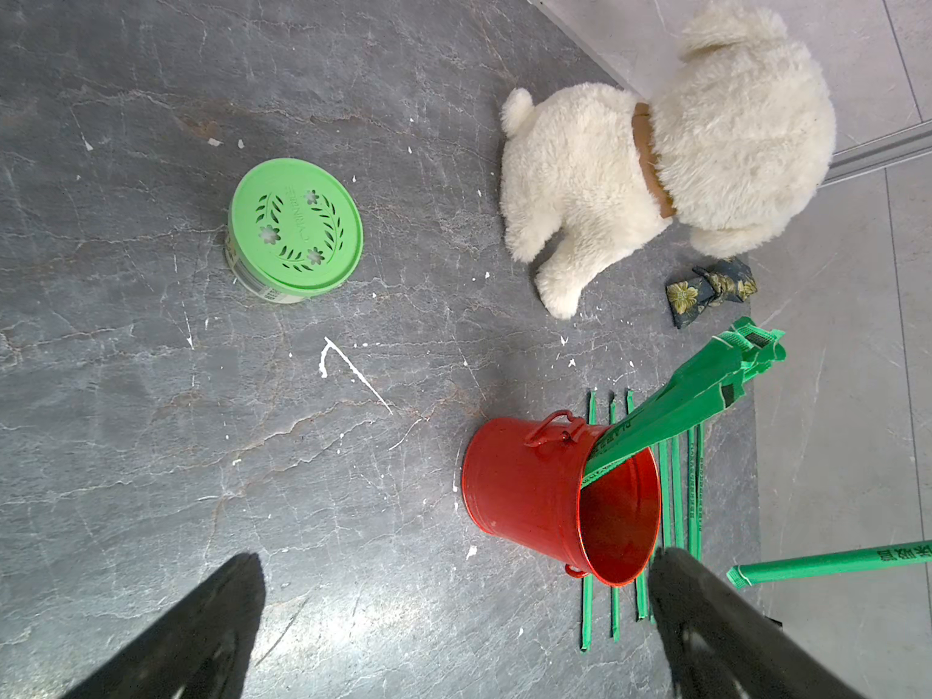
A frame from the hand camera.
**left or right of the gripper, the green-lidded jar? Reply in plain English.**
Confirmed: left.

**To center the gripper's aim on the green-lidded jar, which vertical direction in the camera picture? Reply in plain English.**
Move the hand up.

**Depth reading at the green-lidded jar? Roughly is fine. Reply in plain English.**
Roughly 8 inches.

